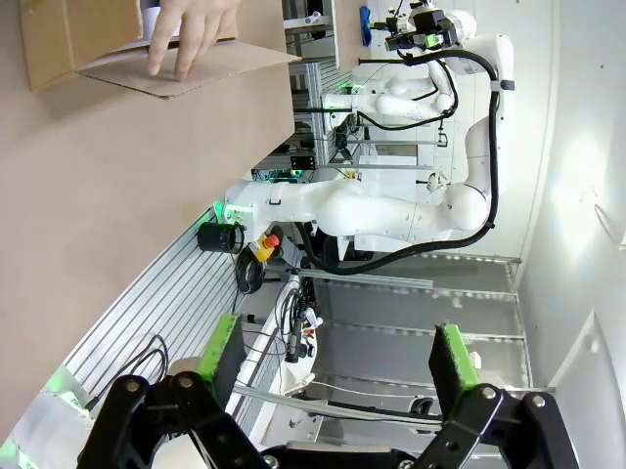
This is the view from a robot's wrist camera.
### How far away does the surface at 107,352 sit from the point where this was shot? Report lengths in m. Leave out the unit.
0.61

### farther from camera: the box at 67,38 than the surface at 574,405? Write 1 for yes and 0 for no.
0

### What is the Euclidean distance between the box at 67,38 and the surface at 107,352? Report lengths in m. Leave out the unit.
0.58

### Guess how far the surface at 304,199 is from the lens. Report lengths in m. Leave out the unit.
0.96

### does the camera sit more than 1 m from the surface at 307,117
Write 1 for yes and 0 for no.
1

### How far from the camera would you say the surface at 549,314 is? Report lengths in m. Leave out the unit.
2.61

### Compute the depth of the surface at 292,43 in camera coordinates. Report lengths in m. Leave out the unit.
2.96

